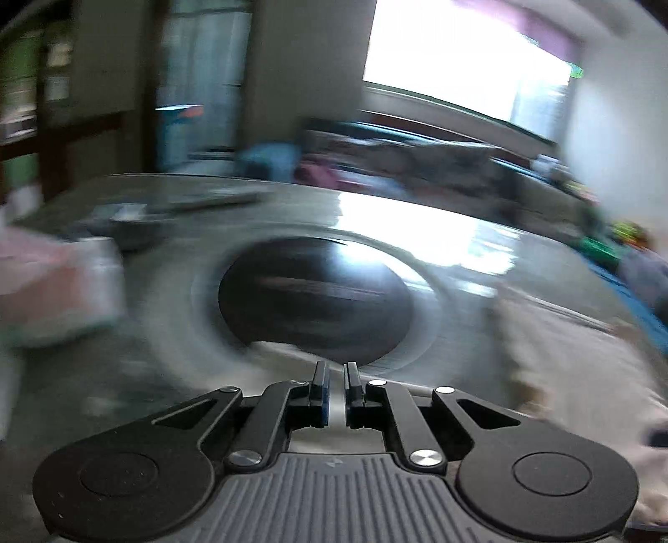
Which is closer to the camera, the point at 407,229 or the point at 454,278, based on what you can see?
the point at 454,278

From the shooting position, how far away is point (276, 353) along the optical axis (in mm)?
233

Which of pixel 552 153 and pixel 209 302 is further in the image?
pixel 552 153

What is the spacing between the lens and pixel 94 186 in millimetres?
481

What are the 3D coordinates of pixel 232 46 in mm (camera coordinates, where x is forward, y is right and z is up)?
(2530, -1172, 2832)

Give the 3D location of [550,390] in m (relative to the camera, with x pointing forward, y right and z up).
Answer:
(0.233, 0.204, -0.090)

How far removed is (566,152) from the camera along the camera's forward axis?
2.10 meters

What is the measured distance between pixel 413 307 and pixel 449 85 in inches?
105.98

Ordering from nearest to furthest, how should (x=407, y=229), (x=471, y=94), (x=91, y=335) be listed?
(x=91, y=335)
(x=407, y=229)
(x=471, y=94)

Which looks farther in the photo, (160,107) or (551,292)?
(160,107)

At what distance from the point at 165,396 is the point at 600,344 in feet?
1.62

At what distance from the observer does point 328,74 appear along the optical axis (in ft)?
5.04

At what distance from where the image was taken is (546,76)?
1.85 meters

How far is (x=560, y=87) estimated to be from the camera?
1.88 meters

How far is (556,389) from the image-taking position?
0.23 m

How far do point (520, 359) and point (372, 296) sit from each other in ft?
0.55

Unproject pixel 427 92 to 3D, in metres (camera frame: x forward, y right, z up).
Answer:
(2.144, 0.780, 1.727)

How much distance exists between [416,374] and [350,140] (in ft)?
5.47

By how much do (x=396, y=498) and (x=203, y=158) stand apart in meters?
3.79

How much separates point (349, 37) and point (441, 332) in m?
1.94

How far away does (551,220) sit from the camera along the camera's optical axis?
1752 millimetres

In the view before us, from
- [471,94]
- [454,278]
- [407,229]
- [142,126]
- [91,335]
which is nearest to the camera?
[91,335]

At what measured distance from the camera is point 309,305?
0.29 m
